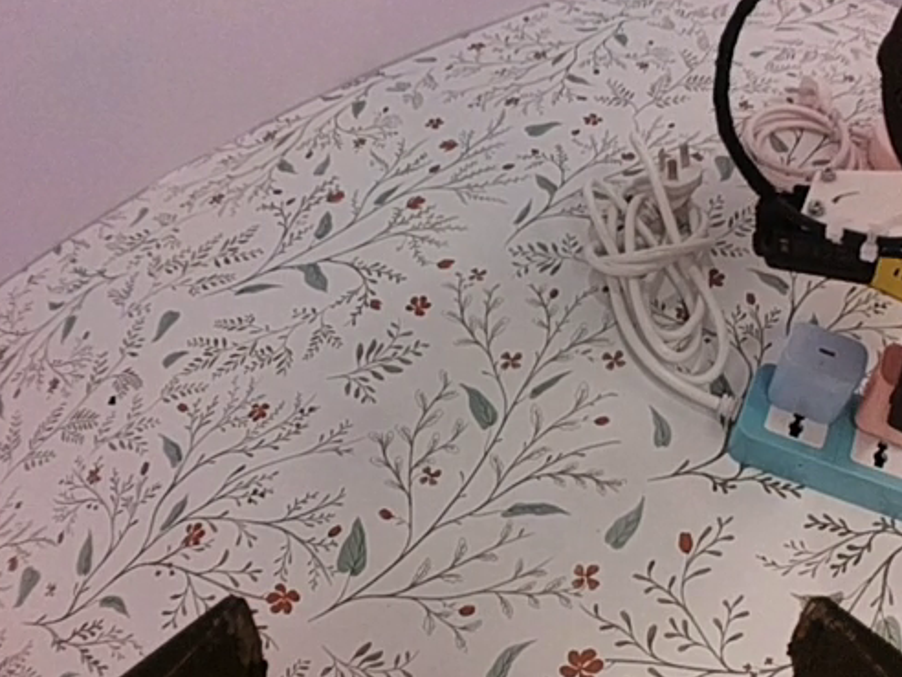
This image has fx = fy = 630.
Would lifting the pink plug block located at (x=879, y=397) straight up in the picture leave it on the right side of the image?
(A) no
(B) yes
B

Where would the pink plug block located at (x=879, y=397) land, top or bottom, once the image is given a quarter-turn counterclockwise?
(A) bottom
(B) top
B

